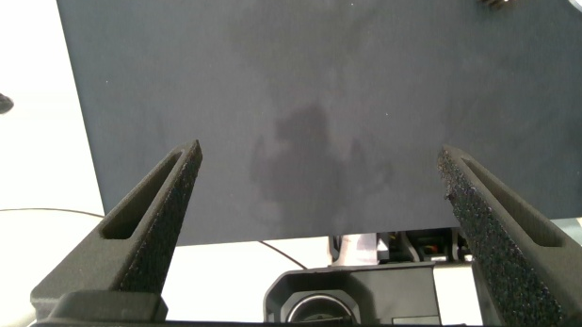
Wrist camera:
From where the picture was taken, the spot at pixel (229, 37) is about 33.1 cm away.
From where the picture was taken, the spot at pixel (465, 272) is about 40.5 cm away.
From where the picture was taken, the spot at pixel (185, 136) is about 35.3 cm away.
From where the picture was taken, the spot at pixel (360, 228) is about 36.9 cm away.
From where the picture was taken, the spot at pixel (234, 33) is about 33.0 cm away.
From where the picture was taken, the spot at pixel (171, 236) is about 9.5 cm away.
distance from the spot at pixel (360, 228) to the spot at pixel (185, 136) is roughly 23.4 cm
